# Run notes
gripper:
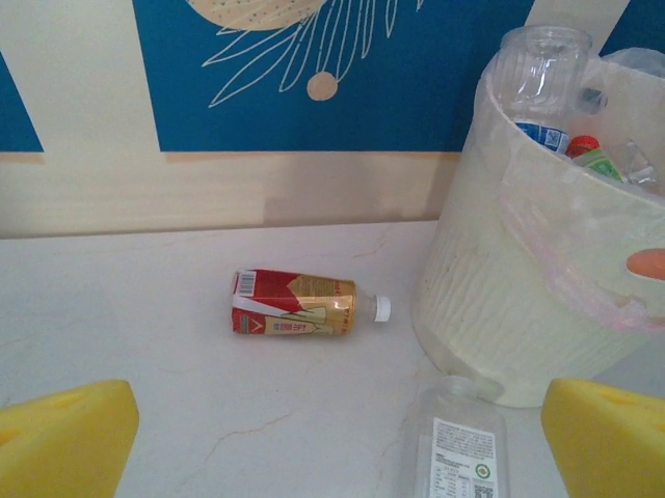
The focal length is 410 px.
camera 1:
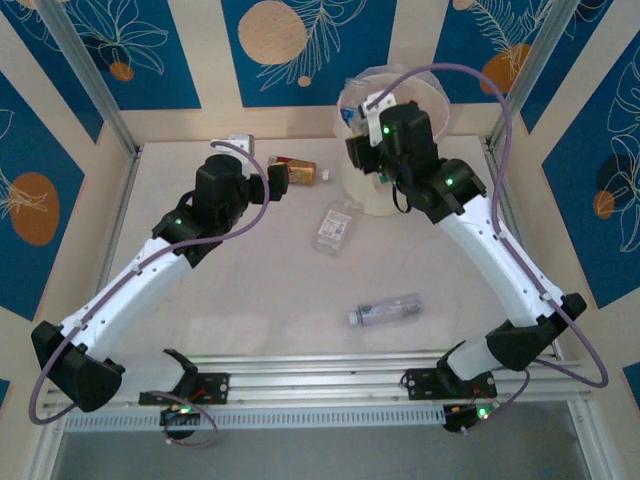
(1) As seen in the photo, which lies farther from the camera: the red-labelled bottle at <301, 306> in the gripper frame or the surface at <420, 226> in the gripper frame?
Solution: surface at <420, 226> in the gripper frame
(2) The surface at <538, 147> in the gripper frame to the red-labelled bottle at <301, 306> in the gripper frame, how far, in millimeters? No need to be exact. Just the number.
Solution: 276
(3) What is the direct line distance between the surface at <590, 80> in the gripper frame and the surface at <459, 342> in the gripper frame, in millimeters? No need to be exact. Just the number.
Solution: 295
